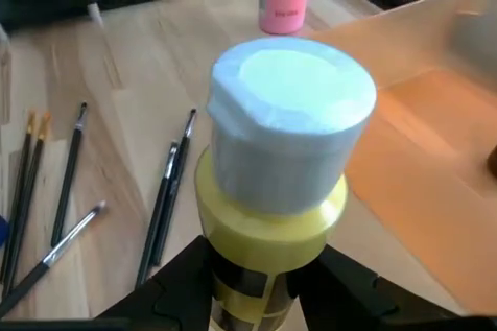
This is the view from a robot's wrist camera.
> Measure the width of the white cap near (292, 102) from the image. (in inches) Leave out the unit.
0.9
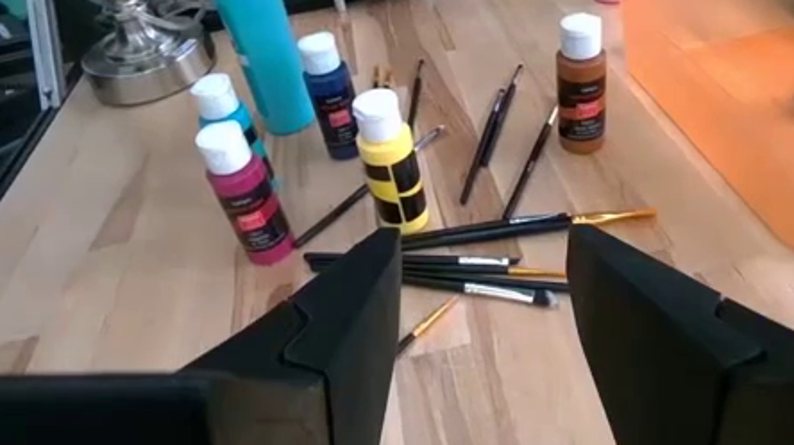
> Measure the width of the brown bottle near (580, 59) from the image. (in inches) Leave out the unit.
1.2
